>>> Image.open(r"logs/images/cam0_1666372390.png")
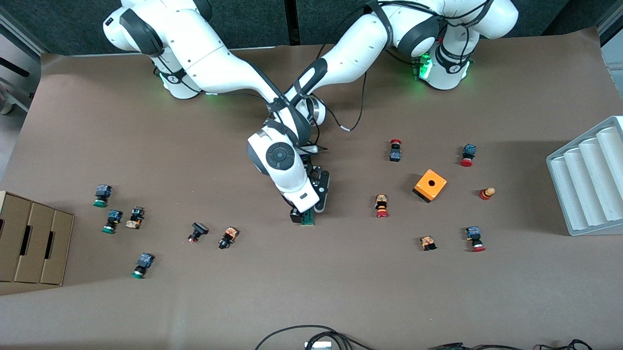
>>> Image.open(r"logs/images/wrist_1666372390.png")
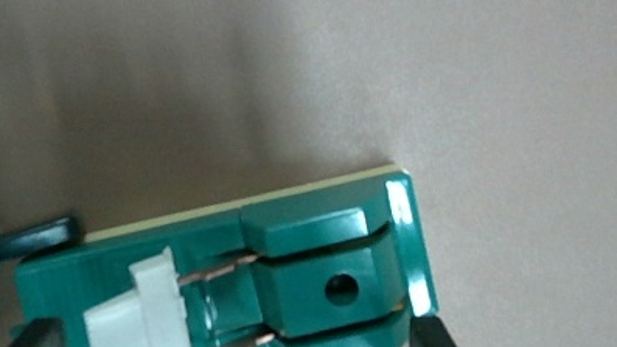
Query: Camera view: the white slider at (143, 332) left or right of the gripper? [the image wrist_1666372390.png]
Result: It's left for the white slider at (143, 332).
